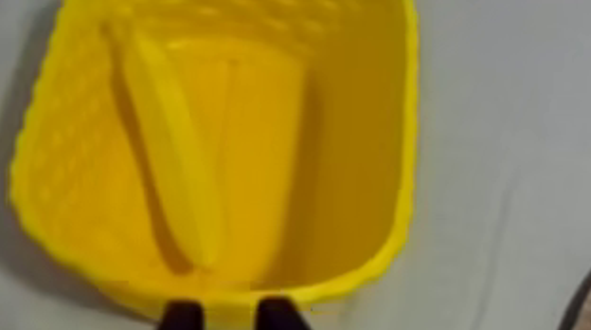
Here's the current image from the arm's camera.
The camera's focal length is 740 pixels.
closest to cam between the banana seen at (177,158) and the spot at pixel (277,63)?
the banana seen at (177,158)
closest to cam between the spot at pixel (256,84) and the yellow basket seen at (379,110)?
the yellow basket seen at (379,110)
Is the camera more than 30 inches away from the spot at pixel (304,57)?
nope
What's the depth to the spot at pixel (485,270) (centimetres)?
48.6 centimetres
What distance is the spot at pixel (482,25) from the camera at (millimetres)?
596 millimetres
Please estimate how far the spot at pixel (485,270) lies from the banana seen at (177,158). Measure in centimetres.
22.0 centimetres
